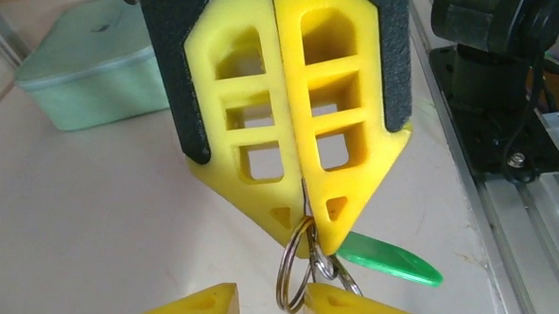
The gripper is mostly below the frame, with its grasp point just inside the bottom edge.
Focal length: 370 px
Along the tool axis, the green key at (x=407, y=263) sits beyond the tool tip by 21 mm.
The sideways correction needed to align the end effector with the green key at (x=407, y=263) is 42 mm right.
